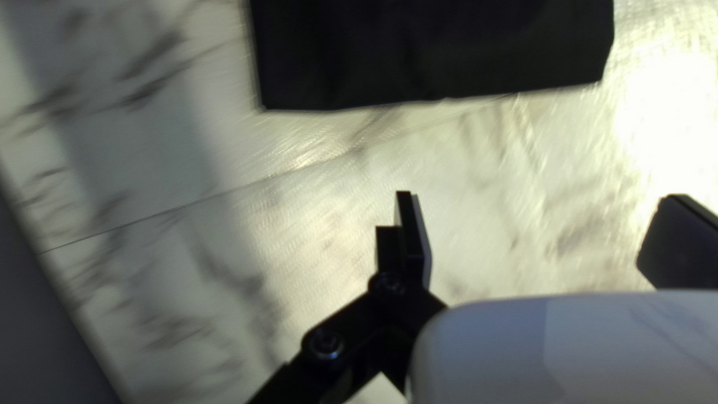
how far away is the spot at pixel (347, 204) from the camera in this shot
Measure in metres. 0.349 m
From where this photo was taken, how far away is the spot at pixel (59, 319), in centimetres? 42.5 cm
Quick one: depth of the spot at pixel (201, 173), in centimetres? 36.0 cm
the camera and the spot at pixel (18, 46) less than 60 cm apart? yes
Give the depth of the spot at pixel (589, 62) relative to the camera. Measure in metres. 0.265 m
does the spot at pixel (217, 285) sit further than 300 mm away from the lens yes
